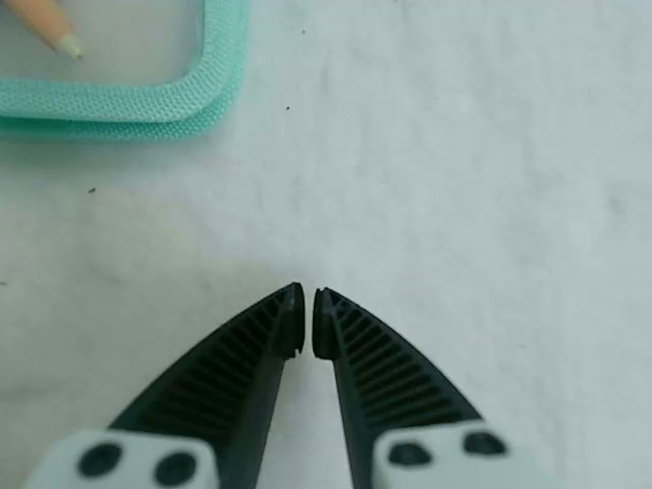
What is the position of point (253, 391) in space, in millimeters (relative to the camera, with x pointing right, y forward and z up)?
(-18, 96, -31)

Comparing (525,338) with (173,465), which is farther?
(525,338)

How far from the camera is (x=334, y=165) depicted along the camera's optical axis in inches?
6.45

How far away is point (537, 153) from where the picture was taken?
16.6 centimetres

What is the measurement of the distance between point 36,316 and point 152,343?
0.04 m

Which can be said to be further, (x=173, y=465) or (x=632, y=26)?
(x=632, y=26)

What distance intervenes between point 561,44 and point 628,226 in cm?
7.0

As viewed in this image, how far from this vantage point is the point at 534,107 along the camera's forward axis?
168 mm

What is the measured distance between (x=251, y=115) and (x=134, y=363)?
0.09 metres

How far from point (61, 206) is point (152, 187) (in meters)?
0.03

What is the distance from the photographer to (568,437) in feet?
0.52

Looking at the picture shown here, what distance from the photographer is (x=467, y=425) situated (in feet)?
0.28

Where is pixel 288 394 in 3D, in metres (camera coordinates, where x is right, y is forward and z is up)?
(-0.017, 0.158, -0.051)

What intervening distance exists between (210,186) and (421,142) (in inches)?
3.02

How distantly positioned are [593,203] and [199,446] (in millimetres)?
153

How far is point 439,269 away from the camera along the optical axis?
16.2 centimetres

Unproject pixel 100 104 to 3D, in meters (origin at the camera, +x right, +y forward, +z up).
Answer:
(-0.075, 0.147, 0.045)

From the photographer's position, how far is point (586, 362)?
0.16 metres

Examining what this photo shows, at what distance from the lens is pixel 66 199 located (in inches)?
6.26

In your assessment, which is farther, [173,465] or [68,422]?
[68,422]

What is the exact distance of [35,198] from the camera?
158 millimetres
